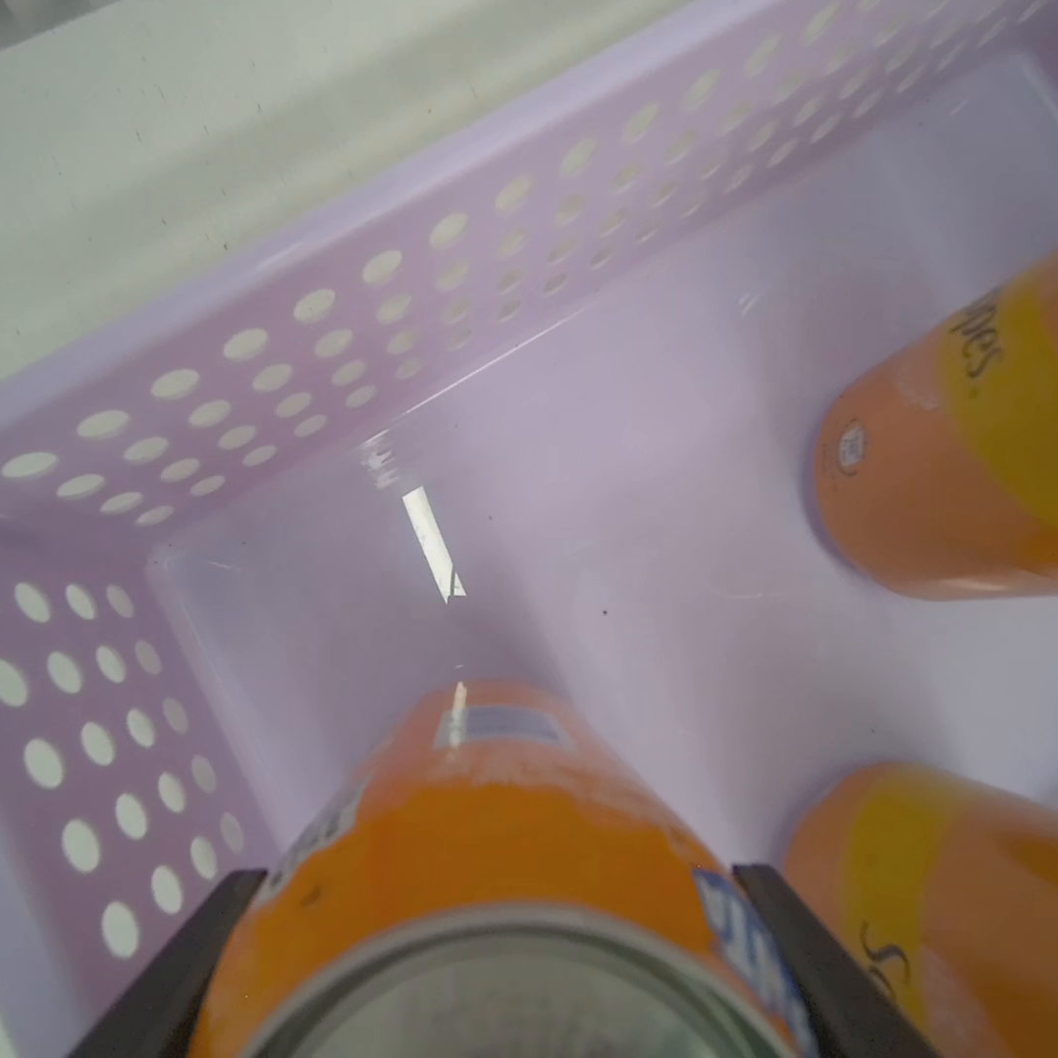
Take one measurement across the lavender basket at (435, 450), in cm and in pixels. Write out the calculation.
Physical span ≈ 18.3 cm
Edge pixels: (494, 114), (850, 766)
Span in the image = √((850 − 494)² + (766 − 114)²) = 743 px
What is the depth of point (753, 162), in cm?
17.8
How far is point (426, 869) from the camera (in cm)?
6.6
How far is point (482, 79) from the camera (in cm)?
21.1
